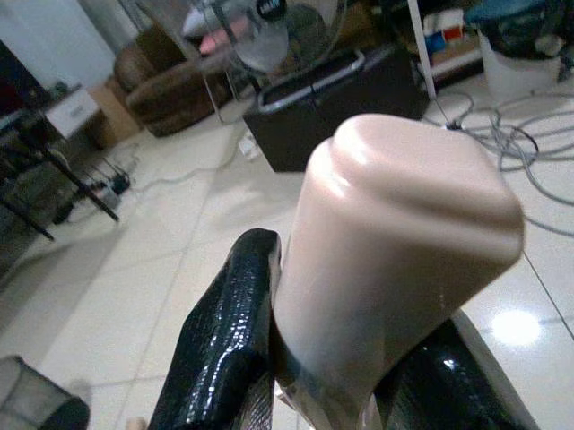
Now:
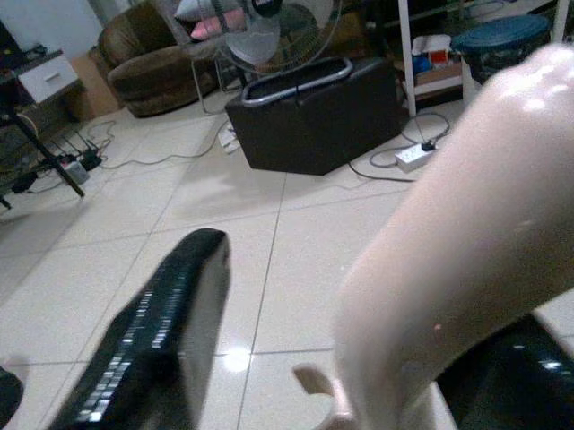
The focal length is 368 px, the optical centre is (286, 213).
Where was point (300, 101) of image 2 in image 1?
[316, 100]
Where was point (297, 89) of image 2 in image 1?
[312, 88]
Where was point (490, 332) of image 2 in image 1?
on the gripper
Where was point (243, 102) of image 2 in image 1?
[260, 109]
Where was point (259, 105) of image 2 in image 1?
[276, 109]
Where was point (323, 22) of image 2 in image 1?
[330, 18]
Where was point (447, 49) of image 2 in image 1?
[461, 24]
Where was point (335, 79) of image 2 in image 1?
[349, 72]
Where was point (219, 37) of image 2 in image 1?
[228, 48]
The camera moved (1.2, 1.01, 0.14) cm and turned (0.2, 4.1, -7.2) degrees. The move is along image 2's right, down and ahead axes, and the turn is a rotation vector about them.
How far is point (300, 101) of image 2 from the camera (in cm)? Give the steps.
Match in image 1: (316, 100)
Lens distortion: small
Without the rotation = (316, 100) rotated by (-0.2, -4.1, 7.2) degrees = (303, 105)
Disparity in y = 105 − 101 = 4 px, too small to triangulate
Depth by eye ≈ 117.1 cm
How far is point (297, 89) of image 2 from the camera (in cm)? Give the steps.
Match in image 1: (312, 88)
Lens distortion: small
Without the rotation = (312, 88) rotated by (-0.2, -4.1, 7.2) degrees = (301, 92)
Disparity in x = 301 − 297 = 4 px, too small to triangulate
Depth by eye ≈ 119.7 cm
